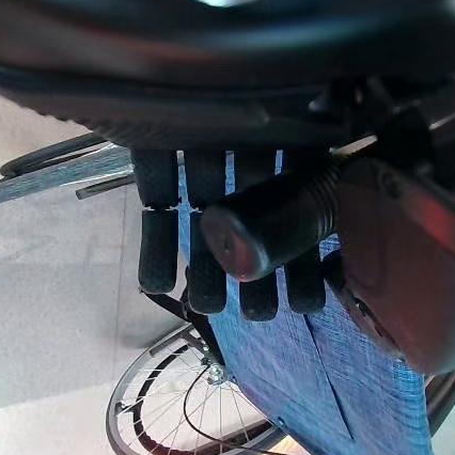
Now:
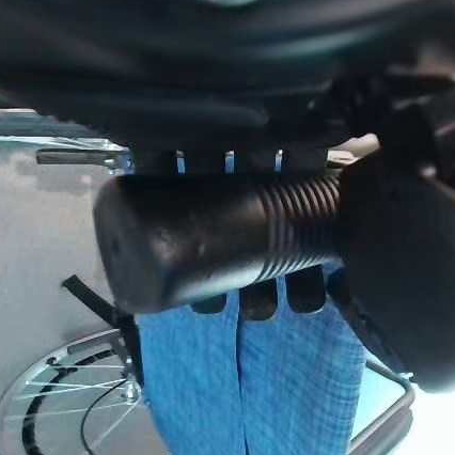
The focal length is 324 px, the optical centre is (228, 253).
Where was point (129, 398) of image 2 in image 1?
[216, 381]
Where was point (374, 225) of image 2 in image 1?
on the gripper
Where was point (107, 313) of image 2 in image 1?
[177, 309]
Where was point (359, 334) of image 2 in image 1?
on the gripper
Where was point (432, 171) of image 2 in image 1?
on the gripper
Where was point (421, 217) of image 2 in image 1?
on the gripper
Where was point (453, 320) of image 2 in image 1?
on the gripper
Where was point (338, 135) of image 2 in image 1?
on the gripper
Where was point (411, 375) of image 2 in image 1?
on the gripper
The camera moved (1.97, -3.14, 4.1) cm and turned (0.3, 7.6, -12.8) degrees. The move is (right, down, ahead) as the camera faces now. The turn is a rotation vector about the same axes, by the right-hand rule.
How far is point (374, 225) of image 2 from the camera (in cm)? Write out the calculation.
Match in image 1: it moves with the camera, so can't triangulate
Depth by eye ≈ 7.3 cm
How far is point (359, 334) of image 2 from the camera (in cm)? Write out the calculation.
Match in image 1: it moves with the camera, so can't triangulate
Depth by eye ≈ 9.8 cm
